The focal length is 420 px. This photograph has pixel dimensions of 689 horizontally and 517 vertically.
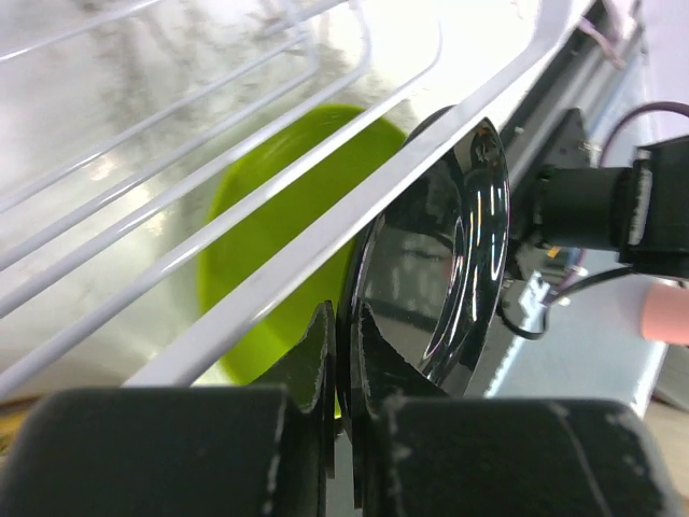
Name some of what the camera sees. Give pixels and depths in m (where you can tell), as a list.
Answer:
- green plate (269,237): 0.191 m
- black plate (441,269): 0.195 m
- dish rack wire (323,232)

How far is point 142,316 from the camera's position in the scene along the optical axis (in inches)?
6.30

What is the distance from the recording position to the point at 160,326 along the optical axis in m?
0.165

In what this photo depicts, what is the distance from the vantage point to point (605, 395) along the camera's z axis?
1.806ft

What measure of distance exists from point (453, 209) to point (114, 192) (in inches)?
5.47

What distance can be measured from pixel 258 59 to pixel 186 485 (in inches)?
7.16

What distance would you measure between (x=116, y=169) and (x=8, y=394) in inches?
3.22

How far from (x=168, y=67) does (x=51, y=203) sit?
0.064m

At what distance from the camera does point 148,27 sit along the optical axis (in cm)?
14.9

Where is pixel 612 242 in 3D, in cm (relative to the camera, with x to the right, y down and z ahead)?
(18.7, -1.2, 29.8)

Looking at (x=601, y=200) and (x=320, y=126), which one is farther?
(x=601, y=200)

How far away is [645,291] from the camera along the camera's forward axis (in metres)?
0.608

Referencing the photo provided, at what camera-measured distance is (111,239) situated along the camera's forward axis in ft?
0.492

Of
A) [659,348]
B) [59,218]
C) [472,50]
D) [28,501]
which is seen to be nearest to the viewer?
[28,501]

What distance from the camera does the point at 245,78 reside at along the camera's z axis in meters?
0.175

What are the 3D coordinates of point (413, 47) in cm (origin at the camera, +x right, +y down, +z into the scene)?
(3.6, -12.1, 23.9)

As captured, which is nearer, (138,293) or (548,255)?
(138,293)

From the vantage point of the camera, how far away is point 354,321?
119 mm
